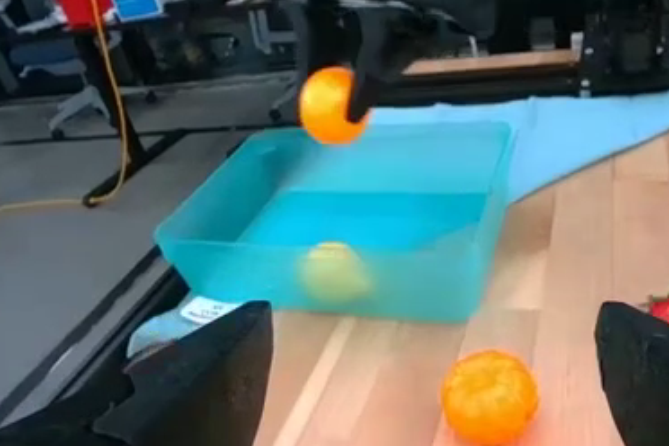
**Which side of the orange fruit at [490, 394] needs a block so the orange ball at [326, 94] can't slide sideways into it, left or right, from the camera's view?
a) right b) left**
b

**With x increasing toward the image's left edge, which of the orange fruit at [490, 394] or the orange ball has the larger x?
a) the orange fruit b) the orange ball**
b

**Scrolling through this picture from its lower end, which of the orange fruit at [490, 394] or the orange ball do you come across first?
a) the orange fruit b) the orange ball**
a

